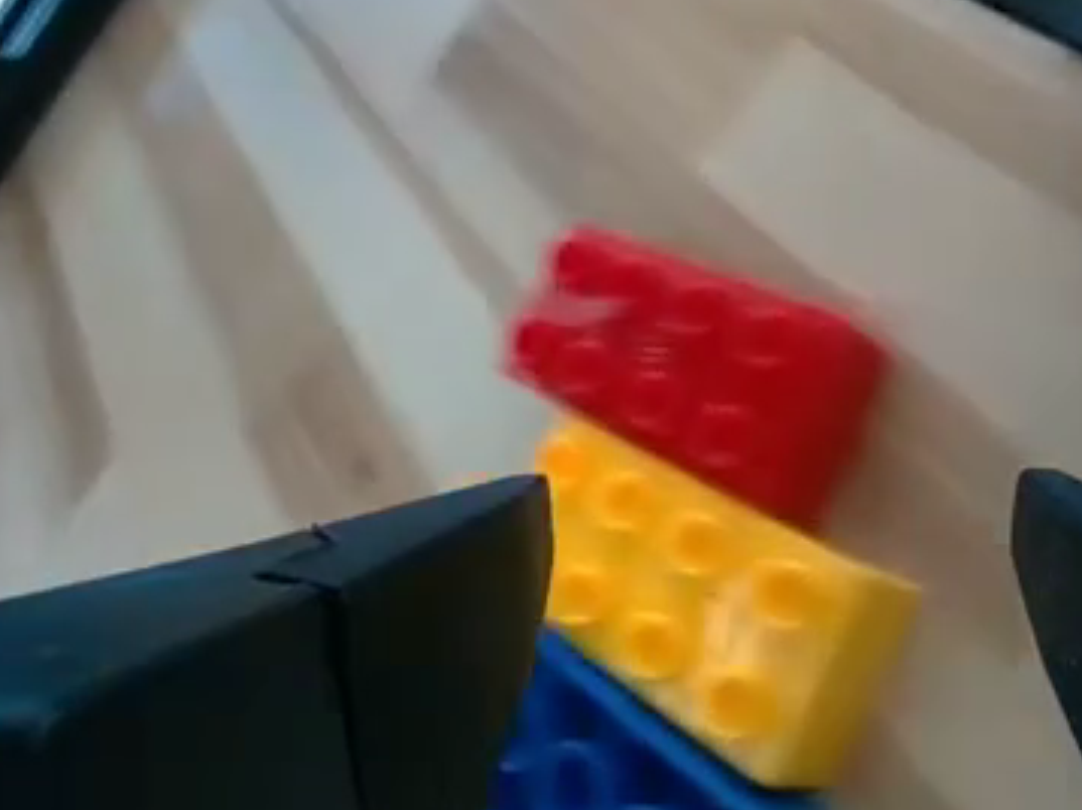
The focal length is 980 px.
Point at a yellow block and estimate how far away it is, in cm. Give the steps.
Location: (729, 615)
Edge pixels: (647, 696), (741, 507)
Apparent size = sqrt((741 - 647)^2 + (696 - 507)^2) = 211 px
Actual size: about 2.9 cm
Depth = focal length * actual size / apparent size = 980 * 2.9 / 211 = 13.5 cm
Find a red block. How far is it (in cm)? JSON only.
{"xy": [711, 367], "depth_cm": 14.8}
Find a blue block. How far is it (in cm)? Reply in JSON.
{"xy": [624, 808], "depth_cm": 13.3}
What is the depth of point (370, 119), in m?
0.259
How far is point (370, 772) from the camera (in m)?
0.063
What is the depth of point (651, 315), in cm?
15.7
